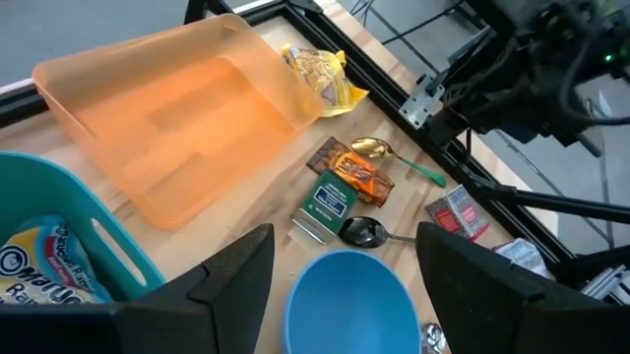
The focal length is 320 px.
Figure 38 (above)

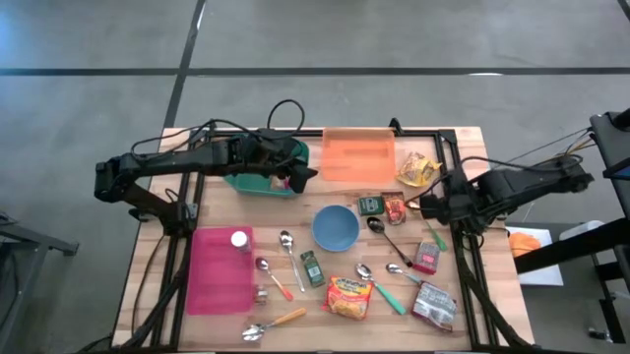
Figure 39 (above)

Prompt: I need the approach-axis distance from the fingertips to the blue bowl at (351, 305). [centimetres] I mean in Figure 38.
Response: 20.0 cm

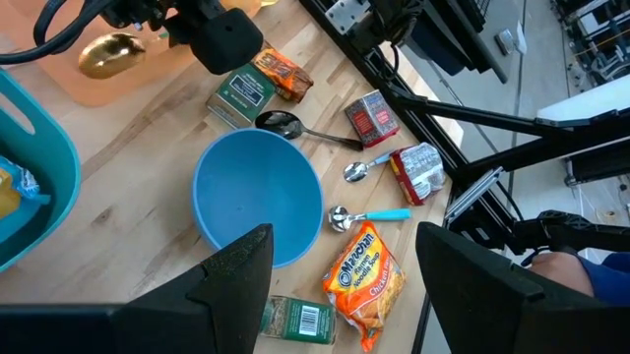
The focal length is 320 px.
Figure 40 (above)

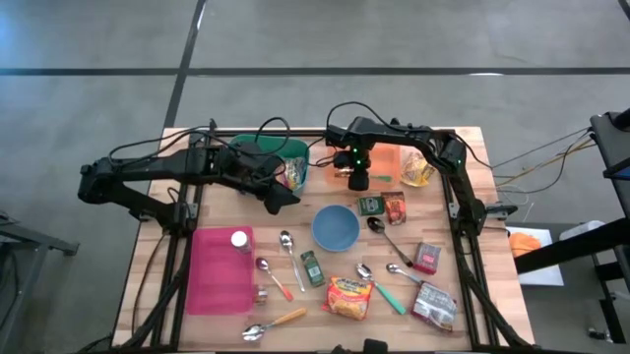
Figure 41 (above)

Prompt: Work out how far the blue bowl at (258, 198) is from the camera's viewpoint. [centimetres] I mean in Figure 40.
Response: 39.5 cm

